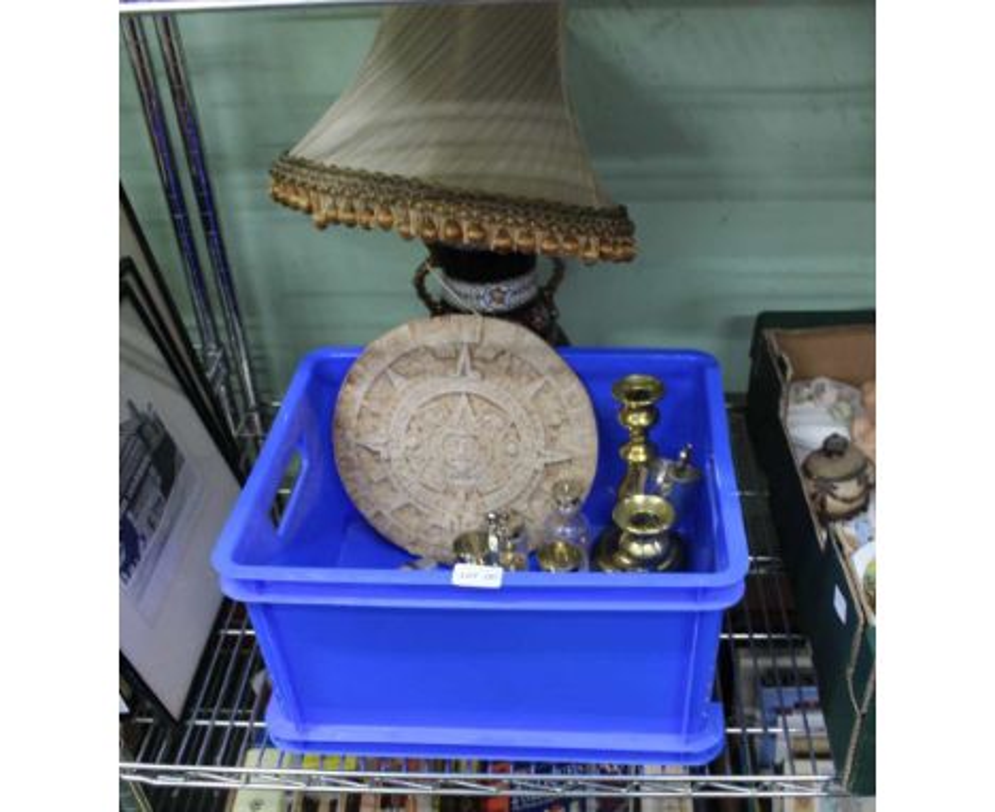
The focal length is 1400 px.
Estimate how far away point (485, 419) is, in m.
1.251
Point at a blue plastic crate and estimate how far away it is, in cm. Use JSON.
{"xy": [477, 638], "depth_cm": 107.0}
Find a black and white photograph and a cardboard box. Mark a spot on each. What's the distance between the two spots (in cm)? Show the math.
Black and white photograph: pixel (162, 517), depth: about 124.8 cm
Cardboard box: pixel (802, 528), depth: about 119.4 cm
Difference across the image: about 55.7 cm
Depth difference = 124.8 - 119.4 = 5.4 cm
Total distance = sqrt(difference across the image^2 + depth difference^2) = sqrt(55.7^2 + 5.4^2) = 56.0 cm
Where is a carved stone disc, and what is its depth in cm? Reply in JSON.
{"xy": [460, 430], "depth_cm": 125.3}
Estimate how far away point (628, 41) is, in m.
1.270
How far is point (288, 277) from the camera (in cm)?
143.3
